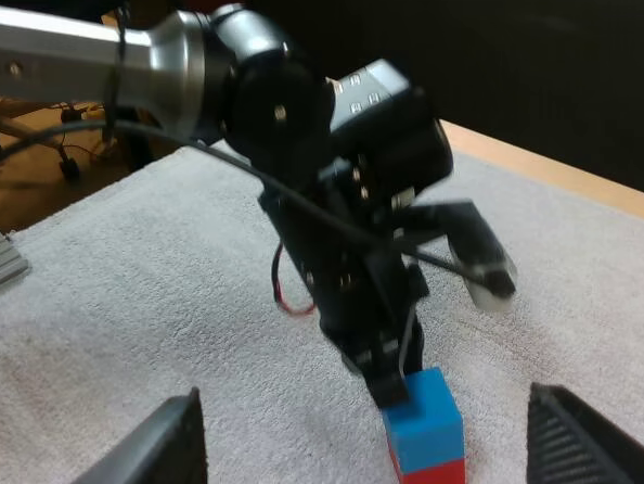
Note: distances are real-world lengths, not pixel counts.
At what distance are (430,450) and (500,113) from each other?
2.167 ft

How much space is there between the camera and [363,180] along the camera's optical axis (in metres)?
0.352

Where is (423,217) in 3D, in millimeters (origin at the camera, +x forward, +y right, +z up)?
(382, 59, 14)

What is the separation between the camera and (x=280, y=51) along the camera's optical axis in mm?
291

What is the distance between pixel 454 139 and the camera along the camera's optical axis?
2.429ft

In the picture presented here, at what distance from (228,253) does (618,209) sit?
366mm

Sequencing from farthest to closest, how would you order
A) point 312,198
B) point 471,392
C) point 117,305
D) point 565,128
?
point 565,128 > point 117,305 > point 471,392 > point 312,198

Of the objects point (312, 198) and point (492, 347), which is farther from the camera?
point (492, 347)

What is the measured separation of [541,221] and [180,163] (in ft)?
1.348

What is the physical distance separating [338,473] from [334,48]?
0.787 metres

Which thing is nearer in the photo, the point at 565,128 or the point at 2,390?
the point at 2,390

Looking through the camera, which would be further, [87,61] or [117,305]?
[117,305]

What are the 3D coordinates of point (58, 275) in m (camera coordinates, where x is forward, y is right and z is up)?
(0.644, -0.255, -0.032)

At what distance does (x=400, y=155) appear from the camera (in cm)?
34.9

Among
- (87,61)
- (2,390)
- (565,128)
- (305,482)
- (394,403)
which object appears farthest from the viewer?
(565,128)

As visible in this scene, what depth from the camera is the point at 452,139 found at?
741 millimetres

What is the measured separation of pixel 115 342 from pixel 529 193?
0.408 metres

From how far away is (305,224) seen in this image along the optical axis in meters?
0.345

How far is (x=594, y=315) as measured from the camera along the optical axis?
51.5cm

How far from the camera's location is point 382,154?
1.141ft

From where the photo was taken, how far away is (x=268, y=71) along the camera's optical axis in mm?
289

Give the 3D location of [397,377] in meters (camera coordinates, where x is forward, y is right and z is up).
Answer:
(0.361, 0.041, -0.074)

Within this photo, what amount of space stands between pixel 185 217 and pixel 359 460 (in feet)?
1.126
